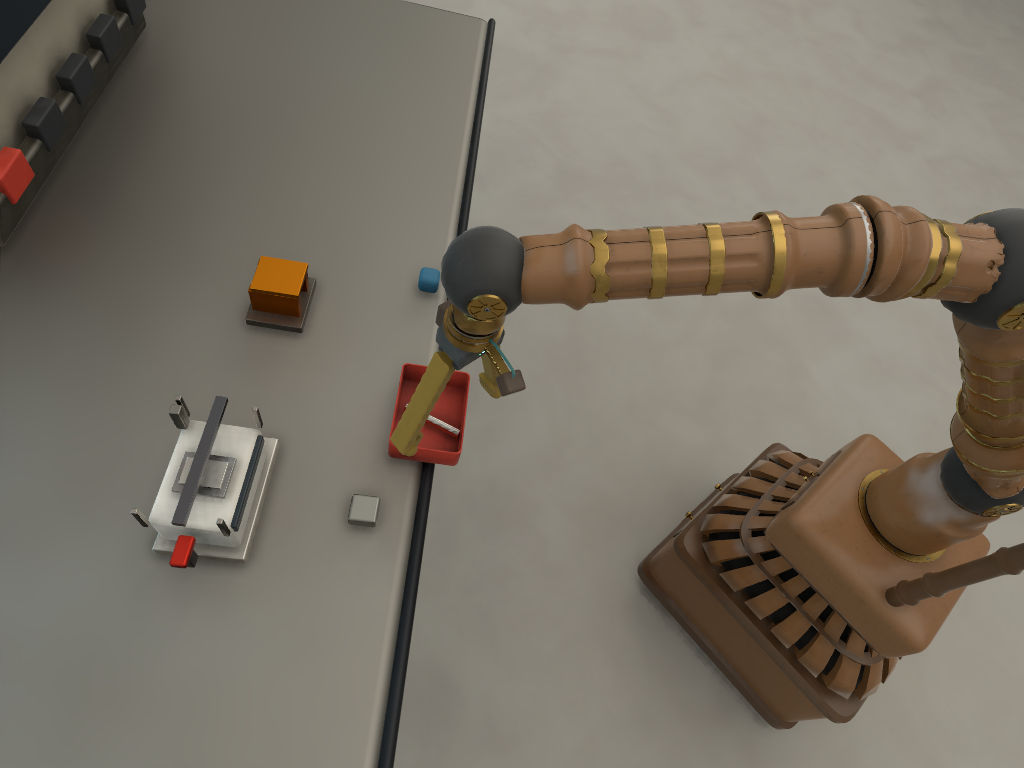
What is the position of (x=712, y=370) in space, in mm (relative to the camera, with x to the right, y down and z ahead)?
(757, -51, 2413)

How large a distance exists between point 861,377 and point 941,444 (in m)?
0.374

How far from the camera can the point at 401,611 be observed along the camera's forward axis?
38.05 inches

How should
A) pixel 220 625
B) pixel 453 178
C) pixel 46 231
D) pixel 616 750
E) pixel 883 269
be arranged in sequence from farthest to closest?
pixel 616 750 > pixel 453 178 > pixel 46 231 > pixel 220 625 > pixel 883 269

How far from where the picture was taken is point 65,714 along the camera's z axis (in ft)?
2.691

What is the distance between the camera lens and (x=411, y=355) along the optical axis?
1192 mm

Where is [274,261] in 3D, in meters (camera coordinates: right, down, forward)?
(-0.422, -0.218, 1.137)

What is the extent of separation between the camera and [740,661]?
1.726m

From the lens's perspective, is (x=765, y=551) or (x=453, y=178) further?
(x=765, y=551)

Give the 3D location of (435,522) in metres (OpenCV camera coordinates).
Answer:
(-0.229, 0.414, 1.912)

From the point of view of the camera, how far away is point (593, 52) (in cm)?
333.6

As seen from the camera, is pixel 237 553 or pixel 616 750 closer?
pixel 237 553

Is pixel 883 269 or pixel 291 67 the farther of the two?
pixel 291 67

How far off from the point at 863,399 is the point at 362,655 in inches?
88.59

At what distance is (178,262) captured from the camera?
1196 millimetres

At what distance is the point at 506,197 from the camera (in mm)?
2668

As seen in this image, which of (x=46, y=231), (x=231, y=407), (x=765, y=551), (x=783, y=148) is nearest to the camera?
(x=231, y=407)

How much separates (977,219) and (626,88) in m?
2.878

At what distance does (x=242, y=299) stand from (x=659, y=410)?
1.517m

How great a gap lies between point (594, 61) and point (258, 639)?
322.9cm

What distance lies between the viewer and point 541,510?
1.997m

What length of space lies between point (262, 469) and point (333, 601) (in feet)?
0.770

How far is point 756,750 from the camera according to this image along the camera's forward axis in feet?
5.785
